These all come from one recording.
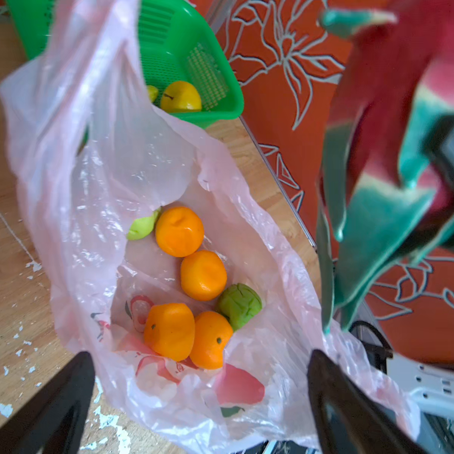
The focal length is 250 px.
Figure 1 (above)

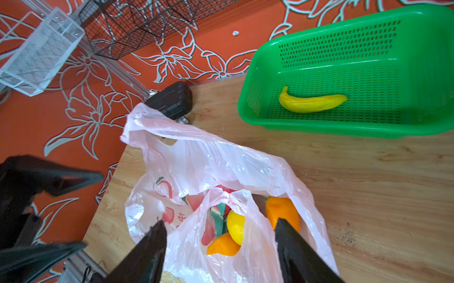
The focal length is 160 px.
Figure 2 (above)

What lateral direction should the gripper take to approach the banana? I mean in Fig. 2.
right
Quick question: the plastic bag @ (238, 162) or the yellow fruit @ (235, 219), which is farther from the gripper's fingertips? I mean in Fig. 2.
yellow fruit
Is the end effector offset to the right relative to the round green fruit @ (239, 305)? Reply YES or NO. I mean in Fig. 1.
NO
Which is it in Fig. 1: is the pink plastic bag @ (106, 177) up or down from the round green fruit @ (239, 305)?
up
